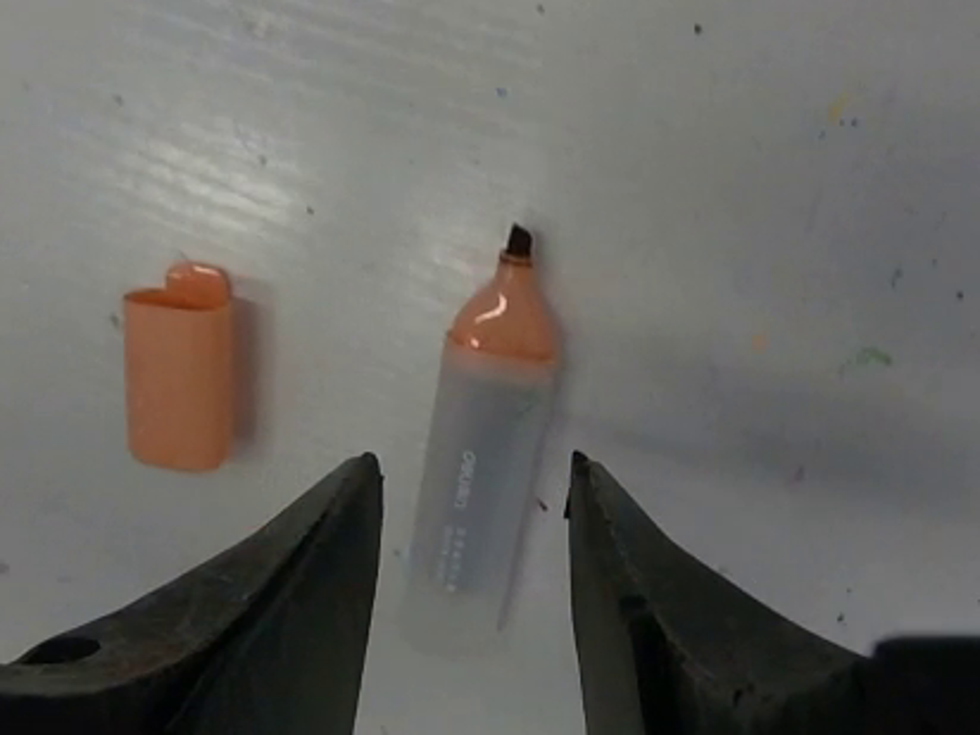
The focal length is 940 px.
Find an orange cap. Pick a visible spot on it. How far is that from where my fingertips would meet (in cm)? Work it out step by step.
Where the fingertips would meet: pixel (470, 485), depth ≈ 14.9 cm
Orange cap: pixel (177, 324), depth ≈ 19.9 cm
Ahead = object depth - fingertip depth = 19.9 - 14.9 = 5.0 cm
Right of the fingertips ≈ -6.4 cm
Down from the fingertips ≈ -2.8 cm
Straight-line distance = sqrt(ahead^2 + right^2 + down^2) = sqrt(5.0^2 + (-6.4)^2 + (-2.8)^2) = 8.6 cm
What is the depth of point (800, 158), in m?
0.18
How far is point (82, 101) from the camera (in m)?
0.20
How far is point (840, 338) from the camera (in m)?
0.19
